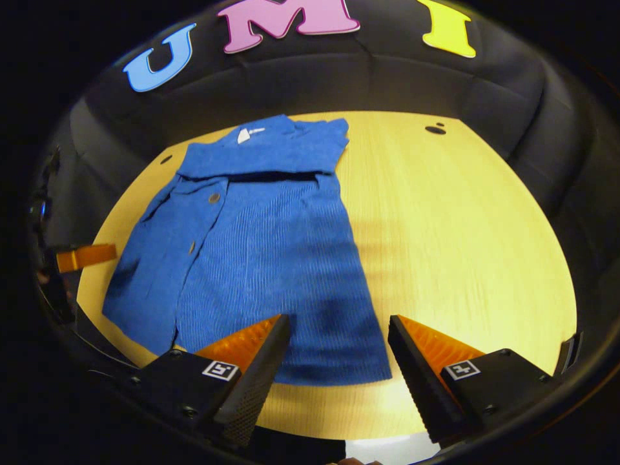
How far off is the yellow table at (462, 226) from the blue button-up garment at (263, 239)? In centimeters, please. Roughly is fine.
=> 26 cm
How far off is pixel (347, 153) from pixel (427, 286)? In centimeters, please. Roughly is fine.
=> 30 cm
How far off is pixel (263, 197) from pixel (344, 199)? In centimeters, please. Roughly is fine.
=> 12 cm
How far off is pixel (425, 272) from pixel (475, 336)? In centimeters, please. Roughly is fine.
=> 10 cm
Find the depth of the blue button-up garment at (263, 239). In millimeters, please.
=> 245 mm
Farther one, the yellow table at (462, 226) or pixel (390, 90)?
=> pixel (390, 90)
